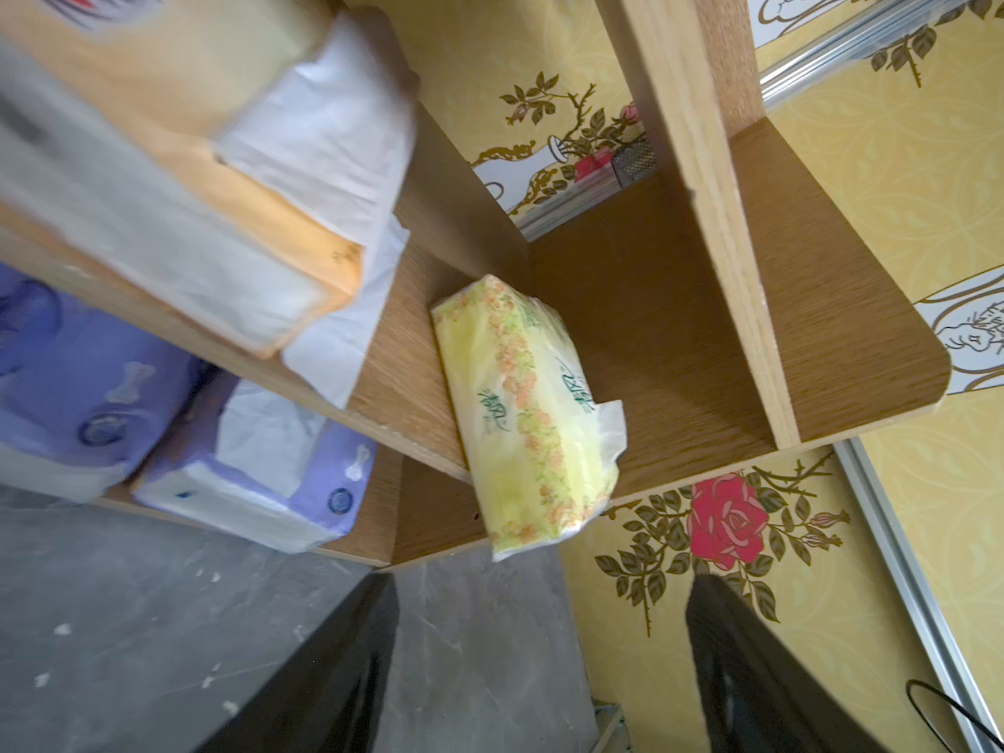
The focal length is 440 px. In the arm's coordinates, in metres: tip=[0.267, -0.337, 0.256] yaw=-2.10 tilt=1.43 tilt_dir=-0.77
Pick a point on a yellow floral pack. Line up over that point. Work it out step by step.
Yellow floral pack: at (525, 420)
Spot straight below the gripper: (26, 722)
Gap right in the picture: about 0.050 m
Gap up in the picture: about 0.095 m
Picture right, in the arm's axes = (cos(yaw), sin(yaw)) = (cos(-2.10), sin(-2.10)) = (-0.505, -0.863)
Picture up, in the arm's axes = (-sin(yaw), cos(yaw)) = (0.863, -0.505)
Move = gap right * picture right + gap up * picture up = 0.050 * (-0.505, -0.863) + 0.095 * (0.863, -0.505) = (0.057, -0.091) m
Goal = tip + move = (0.267, -0.337) + (0.057, -0.091) = (0.324, -0.428) m
Distance to move = sqrt(0.057^2 + (-0.091)^2) = 0.107 m
Lined up already (within 0.02 m)? 0.107 >= 0.02, so no
